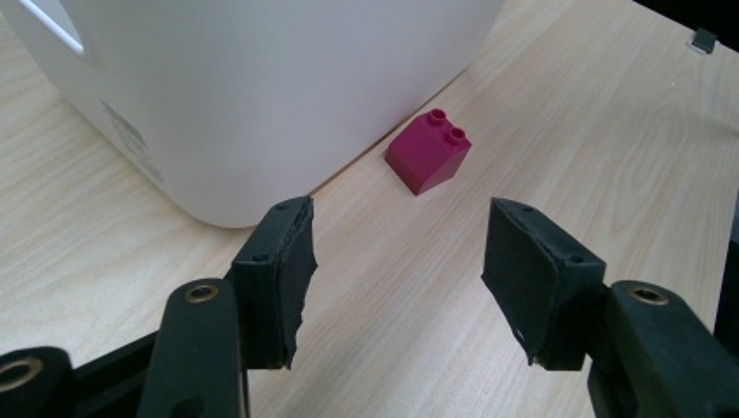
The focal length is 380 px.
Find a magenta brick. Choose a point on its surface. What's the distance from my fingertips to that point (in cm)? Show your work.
Where the fingertips would meet: pixel (401, 234), depth ~ 11.4 cm
Magenta brick: pixel (429, 148), depth ~ 20.8 cm
Ahead = object depth - fingertip depth = 20.8 - 11.4 = 9.4 cm
Right of the fingertips ~ 2.3 cm
Down from the fingertips ~ -4.1 cm
Distance = sqrt(ahead**2 + right**2 + down**2) = sqrt(9.4**2 + 2.3**2 + (-4.1)**2) = 10.5 cm
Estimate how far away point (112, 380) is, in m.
0.062
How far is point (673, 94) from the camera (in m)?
0.331
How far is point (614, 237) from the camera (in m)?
0.229
